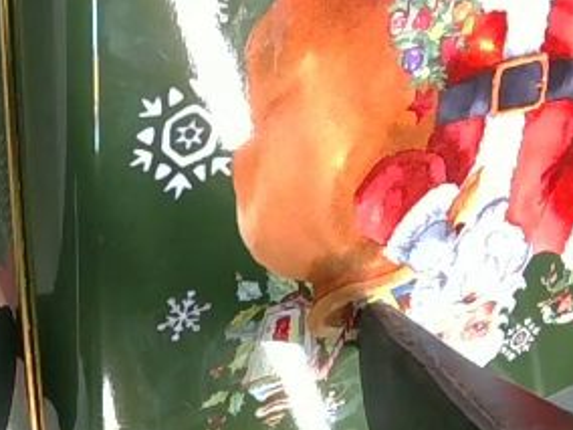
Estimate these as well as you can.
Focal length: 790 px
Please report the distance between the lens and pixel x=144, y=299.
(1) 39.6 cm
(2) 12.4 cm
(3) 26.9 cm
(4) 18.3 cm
2
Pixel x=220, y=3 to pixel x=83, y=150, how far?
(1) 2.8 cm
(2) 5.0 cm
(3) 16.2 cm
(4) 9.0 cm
1
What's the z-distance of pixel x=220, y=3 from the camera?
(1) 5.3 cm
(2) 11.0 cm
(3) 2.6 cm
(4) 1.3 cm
2
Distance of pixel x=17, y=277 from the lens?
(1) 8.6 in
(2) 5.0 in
2
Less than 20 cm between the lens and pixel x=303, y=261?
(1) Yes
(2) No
1
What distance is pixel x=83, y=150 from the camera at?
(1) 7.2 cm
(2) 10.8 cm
2
